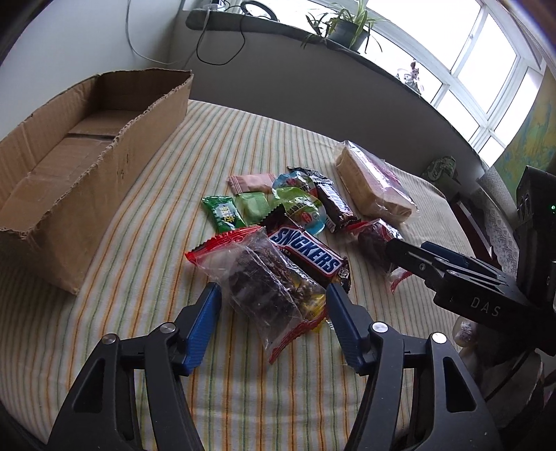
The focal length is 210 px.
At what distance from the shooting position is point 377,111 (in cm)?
60.8

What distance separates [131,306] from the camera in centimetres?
9.9

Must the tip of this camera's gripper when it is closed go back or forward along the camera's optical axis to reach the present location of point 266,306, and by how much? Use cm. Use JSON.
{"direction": "back", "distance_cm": 2.3}

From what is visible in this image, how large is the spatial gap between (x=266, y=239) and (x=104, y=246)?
0.112 m

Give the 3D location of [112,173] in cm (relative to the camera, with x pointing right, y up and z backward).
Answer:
(-9.8, 3.5, -9.9)

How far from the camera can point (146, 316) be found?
9.9cm

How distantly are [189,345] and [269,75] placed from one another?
0.706 metres

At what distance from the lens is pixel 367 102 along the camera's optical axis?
589 mm

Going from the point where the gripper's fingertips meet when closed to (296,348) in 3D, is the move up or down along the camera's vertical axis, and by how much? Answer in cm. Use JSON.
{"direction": "down", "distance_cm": 3.8}

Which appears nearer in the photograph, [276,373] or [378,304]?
[276,373]

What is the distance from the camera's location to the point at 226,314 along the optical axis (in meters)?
0.118

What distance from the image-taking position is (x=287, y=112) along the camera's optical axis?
63.8 cm

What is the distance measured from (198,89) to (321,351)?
75.2cm

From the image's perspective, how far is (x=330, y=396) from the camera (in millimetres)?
103

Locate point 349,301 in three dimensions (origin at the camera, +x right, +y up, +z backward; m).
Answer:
(0.036, -0.033, -0.093)

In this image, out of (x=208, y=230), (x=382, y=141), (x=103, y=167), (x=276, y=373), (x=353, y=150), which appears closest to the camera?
(x=103, y=167)

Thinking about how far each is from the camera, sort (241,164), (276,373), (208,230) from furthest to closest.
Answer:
(241,164) > (208,230) > (276,373)

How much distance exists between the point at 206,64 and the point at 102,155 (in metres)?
0.649

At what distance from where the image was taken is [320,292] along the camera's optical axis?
11.7cm

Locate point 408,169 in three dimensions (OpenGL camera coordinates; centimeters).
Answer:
(59.1, 27.2, -78.3)

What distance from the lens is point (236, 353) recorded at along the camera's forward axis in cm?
10.6

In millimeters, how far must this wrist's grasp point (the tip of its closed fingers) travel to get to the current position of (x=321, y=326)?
44

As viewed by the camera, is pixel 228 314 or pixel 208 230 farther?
pixel 208 230

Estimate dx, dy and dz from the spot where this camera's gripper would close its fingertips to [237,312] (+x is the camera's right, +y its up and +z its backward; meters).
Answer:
(-0.021, -0.013, 0.012)

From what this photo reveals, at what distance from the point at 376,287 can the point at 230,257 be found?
132 millimetres

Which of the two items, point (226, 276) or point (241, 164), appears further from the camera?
point (241, 164)

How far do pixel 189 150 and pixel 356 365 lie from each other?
0.225m
